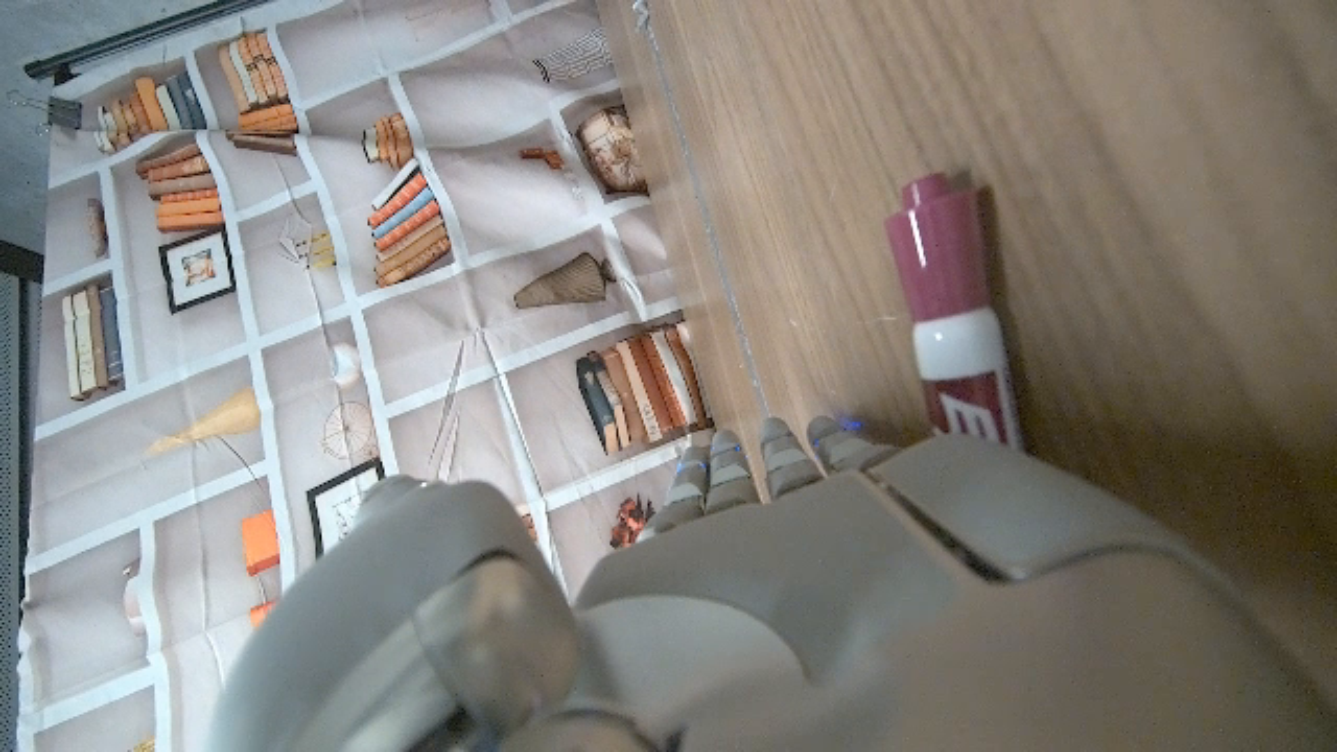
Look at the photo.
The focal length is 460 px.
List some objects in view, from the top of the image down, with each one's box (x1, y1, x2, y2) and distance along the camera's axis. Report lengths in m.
1. bookshelf print curtain: [19, 0, 685, 750]; 0.659 m
2. maroon marker: [886, 173, 1024, 449]; 0.100 m

